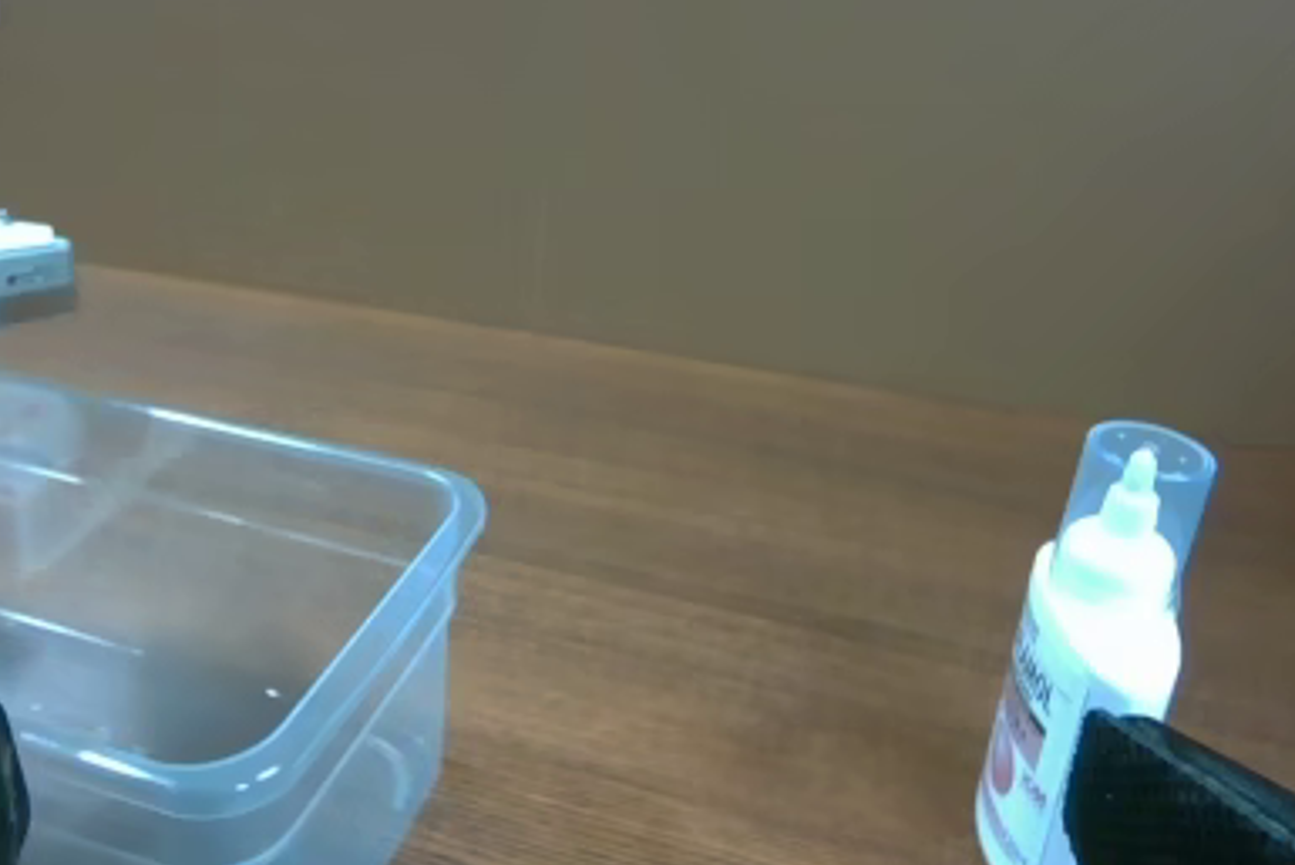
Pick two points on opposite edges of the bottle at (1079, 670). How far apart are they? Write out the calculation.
Physical span ≈ 4.0 cm
Opposite edges: (1014, 655), (1171, 693)
Span in the image = √((1171 - 1014)² + (693 - 655)²) = 162 px
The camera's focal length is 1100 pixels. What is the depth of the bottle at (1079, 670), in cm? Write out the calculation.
Distance = focal length × physical span / span in the image = 1100 × 4.0 / 162 = 27.2 cm
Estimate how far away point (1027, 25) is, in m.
0.528
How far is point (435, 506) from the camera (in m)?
0.304
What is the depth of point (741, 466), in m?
0.532
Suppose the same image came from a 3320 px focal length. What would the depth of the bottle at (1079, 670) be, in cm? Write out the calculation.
Distance = focal length × physical span / span in the image = 3320 × 4.0 / 162 = 82.0 cm
